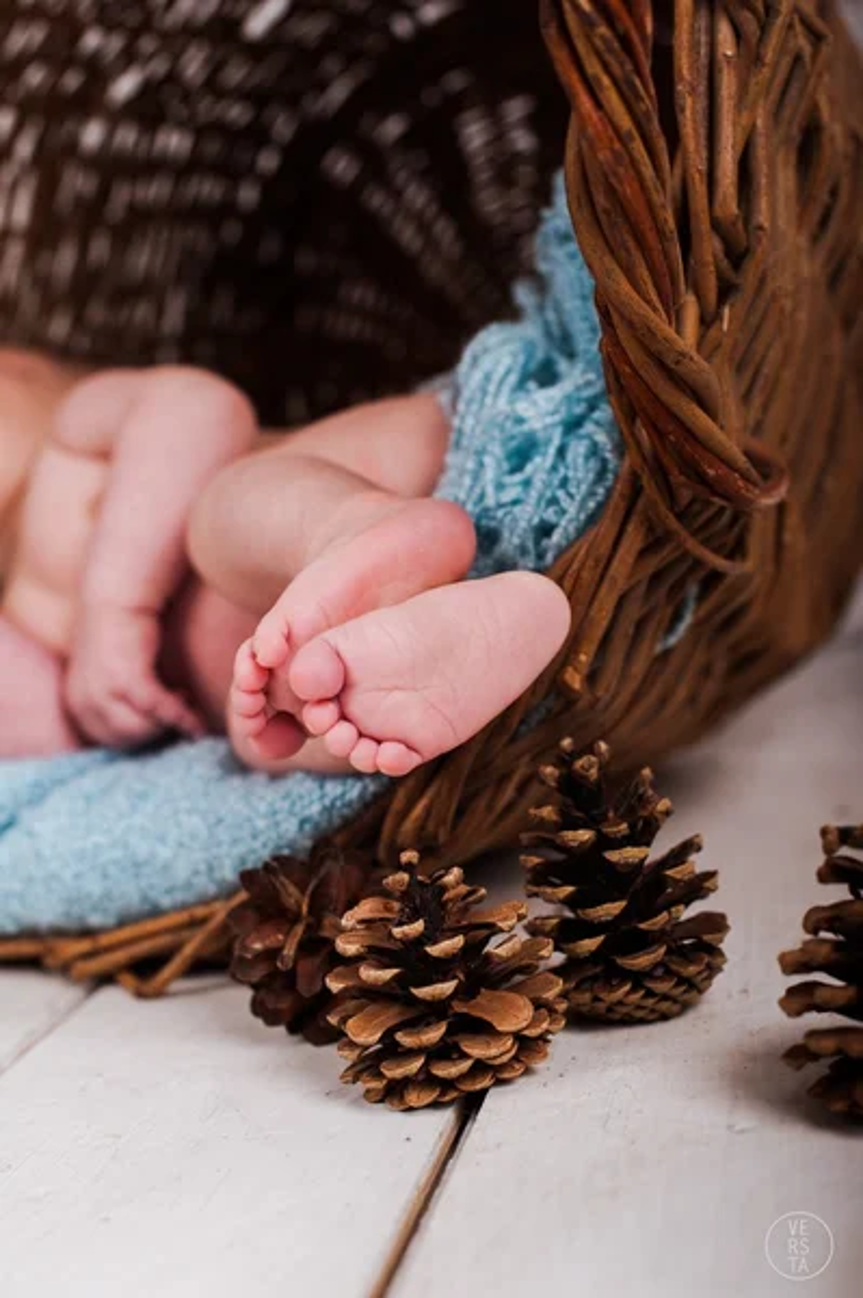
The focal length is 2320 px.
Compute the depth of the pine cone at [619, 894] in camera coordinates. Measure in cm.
57.1 centimetres

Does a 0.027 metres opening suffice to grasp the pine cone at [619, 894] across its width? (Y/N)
N

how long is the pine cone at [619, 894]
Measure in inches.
2.9 inches

